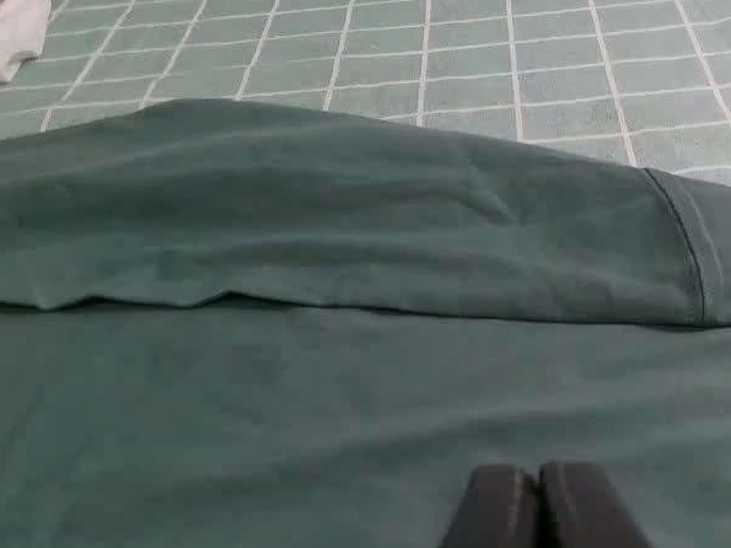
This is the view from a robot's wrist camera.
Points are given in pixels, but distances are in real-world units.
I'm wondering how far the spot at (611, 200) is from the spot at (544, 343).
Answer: Roughly 7.2 centimetres
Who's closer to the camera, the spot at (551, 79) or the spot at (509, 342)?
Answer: The spot at (509, 342)
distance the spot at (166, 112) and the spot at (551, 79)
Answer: Roughly 18.9 centimetres
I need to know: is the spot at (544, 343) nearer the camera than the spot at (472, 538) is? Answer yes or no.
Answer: No
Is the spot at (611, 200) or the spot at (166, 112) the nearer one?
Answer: The spot at (611, 200)
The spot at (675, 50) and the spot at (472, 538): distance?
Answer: Roughly 50.5 centimetres
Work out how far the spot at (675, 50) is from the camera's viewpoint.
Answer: Roughly 55.9 centimetres
